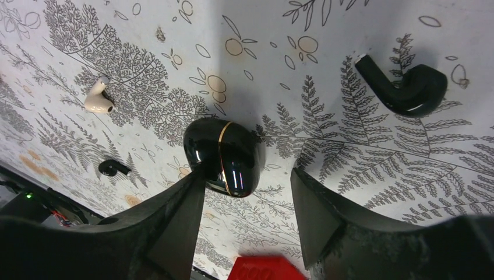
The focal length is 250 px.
> The black case at (224,156): how wide?
Approximately 0.043 m
> Need depth of the black case at (224,156) from the camera.
Approximately 0.133 m
> The black earbud at (405,87) — depth?
Approximately 0.088 m
